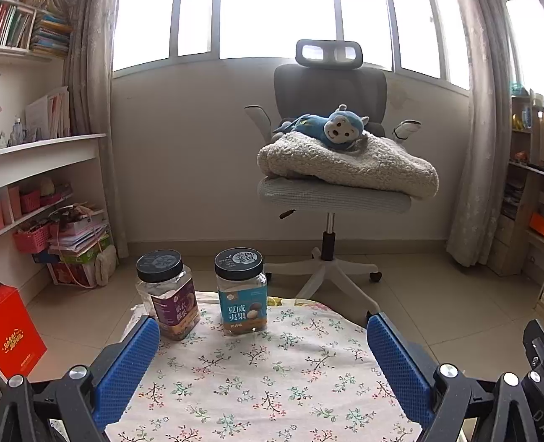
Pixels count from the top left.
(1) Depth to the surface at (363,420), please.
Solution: The surface at (363,420) sits about 29.6 centimetres away.
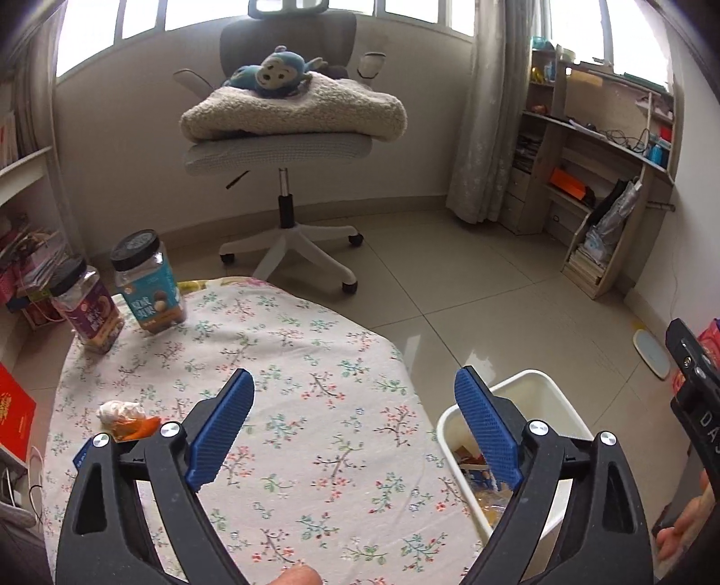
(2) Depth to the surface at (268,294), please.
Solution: The surface at (268,294) sits about 50.5 centimetres away.
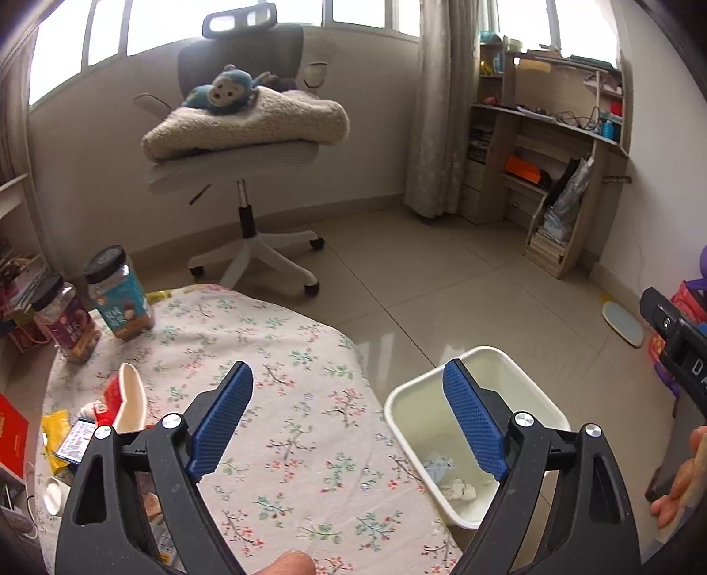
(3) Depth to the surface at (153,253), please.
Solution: The surface at (153,253) sits about 110.7 centimetres away.
